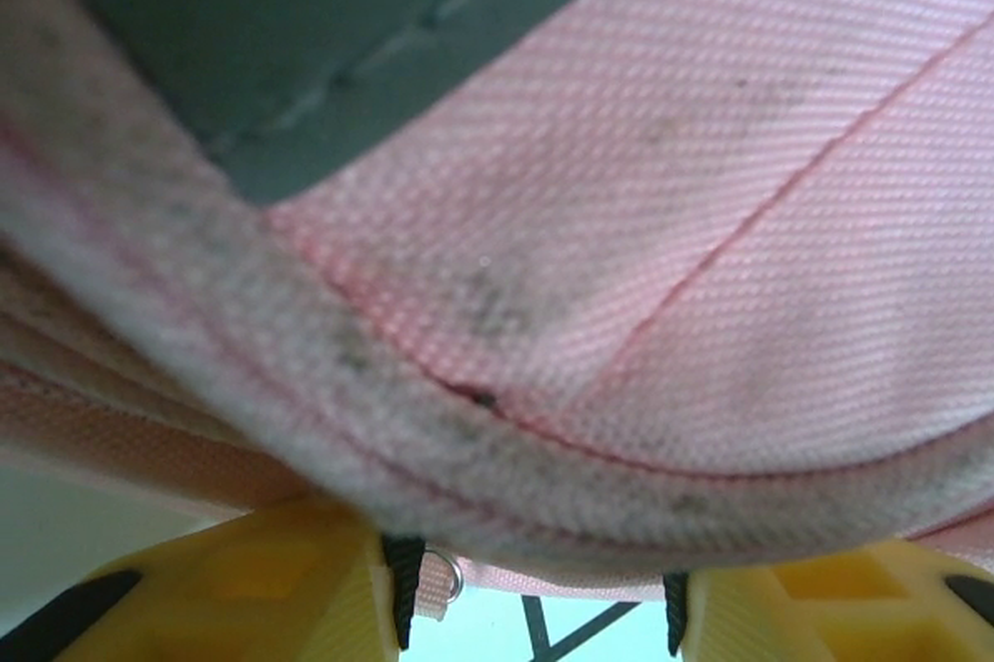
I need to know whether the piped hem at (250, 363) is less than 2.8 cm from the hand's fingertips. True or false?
False
